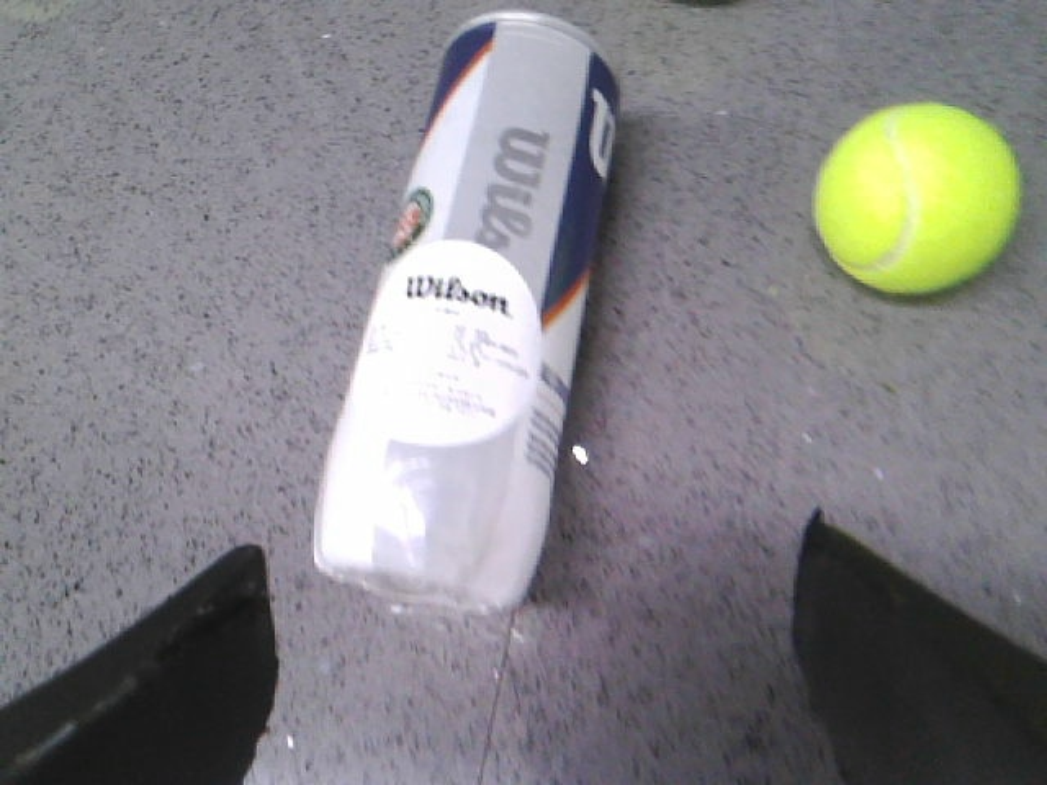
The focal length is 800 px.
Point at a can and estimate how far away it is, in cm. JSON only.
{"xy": [445, 445], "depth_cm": 23.8}
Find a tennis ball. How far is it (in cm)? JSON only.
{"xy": [918, 192], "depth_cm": 27.4}
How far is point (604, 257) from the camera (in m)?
0.342
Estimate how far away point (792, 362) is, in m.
0.312
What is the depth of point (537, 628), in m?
0.281
